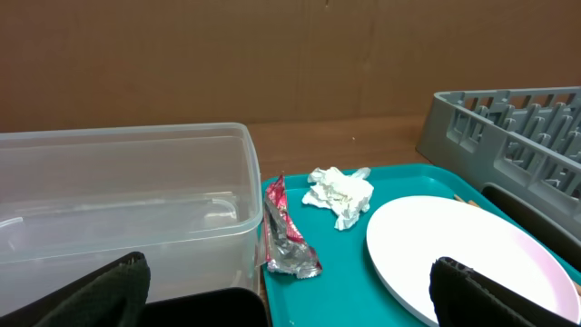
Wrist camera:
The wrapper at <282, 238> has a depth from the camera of 30 cm.
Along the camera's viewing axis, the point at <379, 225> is 33 cm out.
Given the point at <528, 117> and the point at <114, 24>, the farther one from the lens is the point at <528, 117>.
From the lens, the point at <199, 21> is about 50 cm away.
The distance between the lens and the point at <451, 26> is 61 cm.
